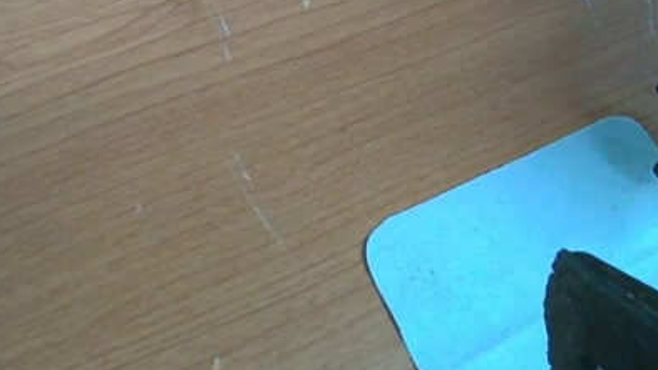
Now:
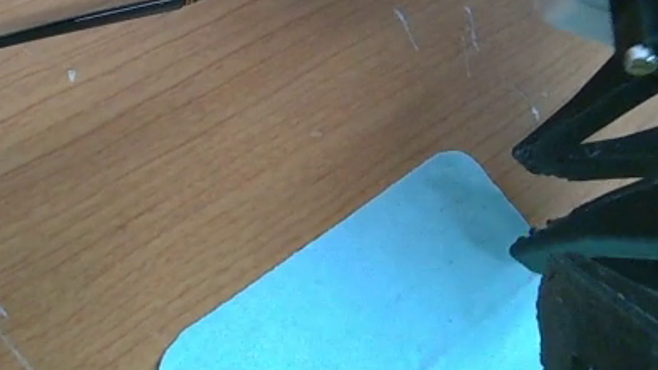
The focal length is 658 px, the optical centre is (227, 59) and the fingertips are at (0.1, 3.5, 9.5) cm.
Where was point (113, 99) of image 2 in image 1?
[337, 26]
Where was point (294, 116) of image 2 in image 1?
[487, 64]
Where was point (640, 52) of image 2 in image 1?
out of view
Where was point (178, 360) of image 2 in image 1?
[381, 240]
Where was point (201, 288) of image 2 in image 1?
[403, 189]
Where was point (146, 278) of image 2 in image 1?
[359, 172]
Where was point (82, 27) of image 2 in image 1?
out of view
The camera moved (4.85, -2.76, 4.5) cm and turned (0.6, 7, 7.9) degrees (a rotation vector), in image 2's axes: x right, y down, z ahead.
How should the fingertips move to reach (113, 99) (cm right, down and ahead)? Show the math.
In image 1: (337, 26)
Lens distortion: small
Without the rotation = (337, 26) rotated by (-0.6, -7, -7.9) degrees = (251, 24)
Parallax in x = 251 - 113 = 138 px
Pixels from centre = 251 - 227 = 24 px
Depth = (focal length * move right - pixels from centre * move ahead) / parallax = (658 * 4.85 - 24 * 4.5) / 138 = (3191.3 - 108) / 138 = 3083.3 / 138 = 22.3 cm
Right of the camera = (x - centre x) * depth / focal length = (113 - 227) * 22.3 / 658 = -3.9 cm
Down from the camera = (y - centre y) * depth / focal length = (99 - 59) * 22.3 / 658 = 1.4 cm
From the fingertips = (right, down, depth) - fingertips = (-3.9, 1.4, 22.3) - (0.1, 3.5, 9.5) = (-4.0, -2.1, 12.8) cm
Between the fingers? no
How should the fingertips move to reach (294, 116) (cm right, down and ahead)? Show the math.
In image 1: (487, 64)
Lens distortion: small
Without the rotation = (487, 64) rotated by (-0.6, -7, -7.9) degrees = (397, 42)
Parallax in x = 397 - 294 = 103 px
Pixels from centre = 397 - 227 = 170 px
Depth = (focal length * move right - pixels from centre * move ahead) / parallax = (658 * 4.85 - 170 * 4.5) / 103 = (3191.3 - 765) / 103 = 2426.3 / 103 = 23.6 cm
Right of the camera = (x - centre x) * depth / focal length = (294 - 227) * 23.6 / 658 = 2.4 cm
Down from the camera = (y - centre y) * depth / focal length = (116 - 59) * 23.6 / 658 = 2.0 cm
From the fingertips = (right, down, depth) - fingertips = (2.4, 2.0, 23.6) - (0.1, 3.5, 9.5) = (2.3, -1.5, 14.1) cm
Between the fingers? no
